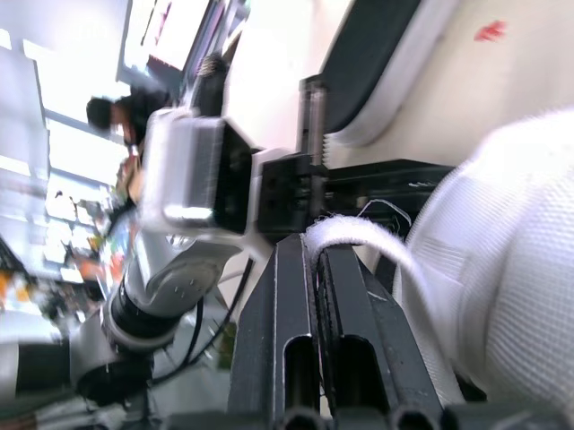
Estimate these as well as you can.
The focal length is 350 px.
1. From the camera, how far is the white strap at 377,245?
Estimated at 8.9 centimeters.
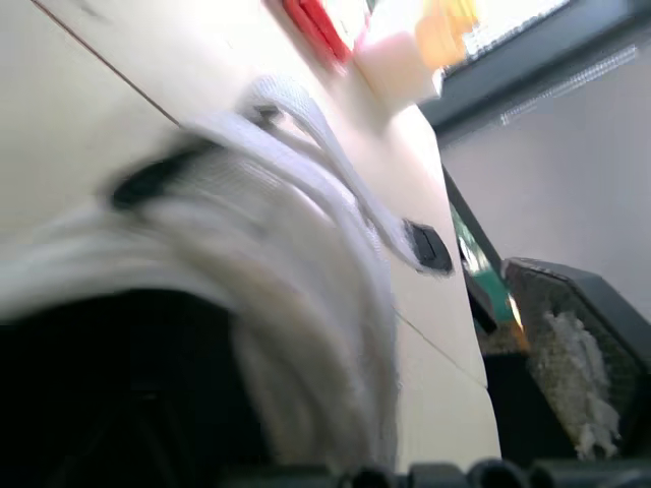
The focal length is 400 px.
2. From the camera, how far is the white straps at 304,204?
Estimated at 13.4 centimeters.
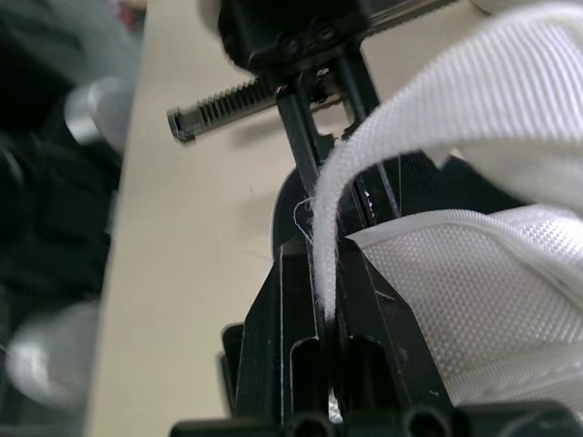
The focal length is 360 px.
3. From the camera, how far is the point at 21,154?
Estimated at 28.5 centimeters.
